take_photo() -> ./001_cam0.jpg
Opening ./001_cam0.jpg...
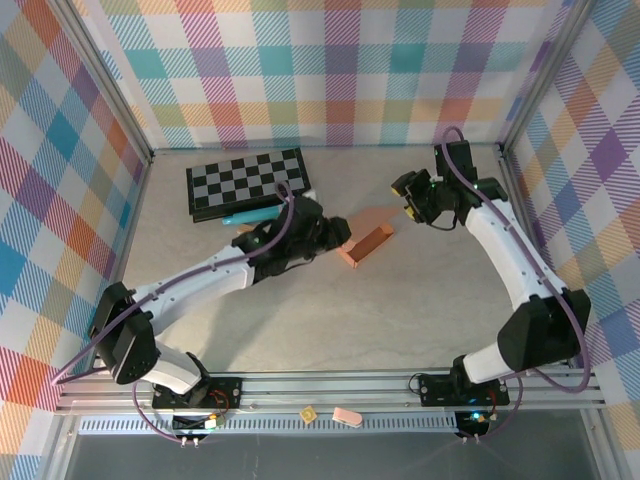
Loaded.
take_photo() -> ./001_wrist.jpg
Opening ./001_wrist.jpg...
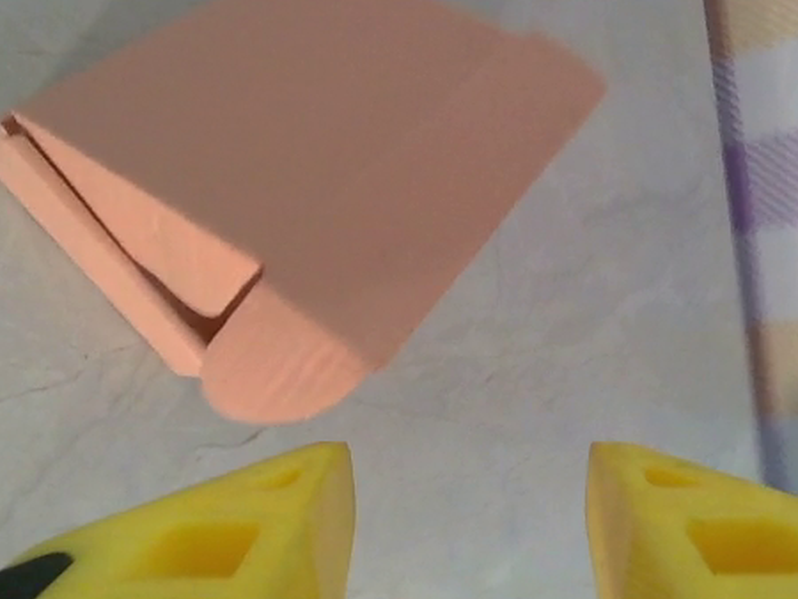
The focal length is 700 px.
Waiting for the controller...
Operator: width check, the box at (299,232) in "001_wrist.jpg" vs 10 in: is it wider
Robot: No
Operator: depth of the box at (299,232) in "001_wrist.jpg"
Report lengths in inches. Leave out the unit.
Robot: 7.5
